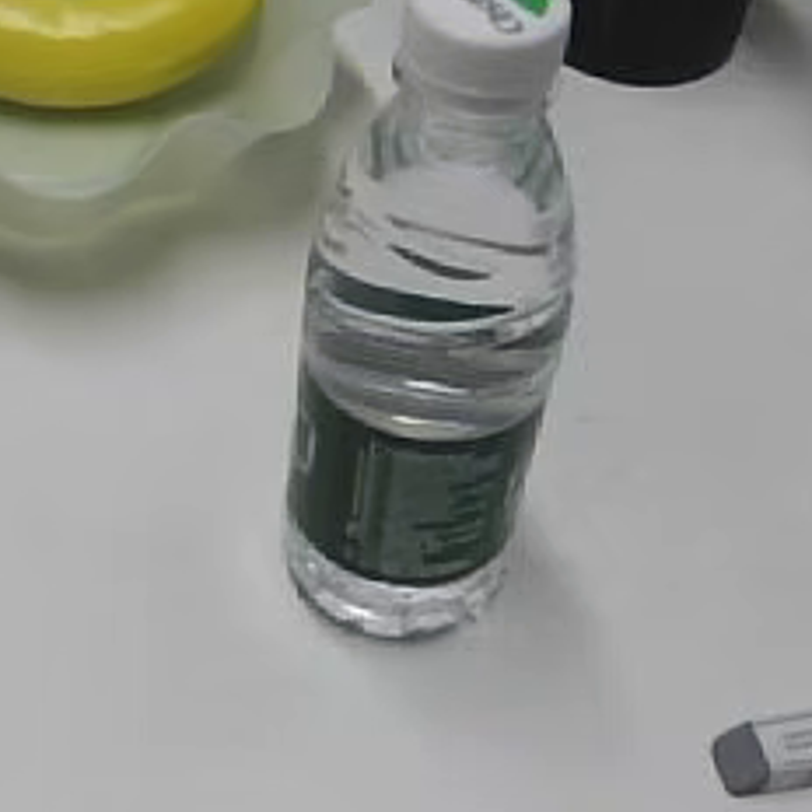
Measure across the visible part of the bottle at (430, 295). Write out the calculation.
True span ≈ 5.4 cm
Edges: (310, 285), (568, 308)
Span in pixels = √((568 − 310)² + (308 − 285)²) = 259 px
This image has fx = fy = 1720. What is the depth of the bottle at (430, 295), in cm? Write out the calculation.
Distance = focal length × true span ÷ span in pixels = 1720 × 5.4 ÷ 259 = 35.9 cm
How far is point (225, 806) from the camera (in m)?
0.397
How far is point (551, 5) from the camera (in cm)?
32.1
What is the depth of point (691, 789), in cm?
41.0
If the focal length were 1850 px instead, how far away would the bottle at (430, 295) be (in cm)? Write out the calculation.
Distance = focal length × true span ÷ span in pixels = 1850 × 5.4 ÷ 259 = 38.6 cm
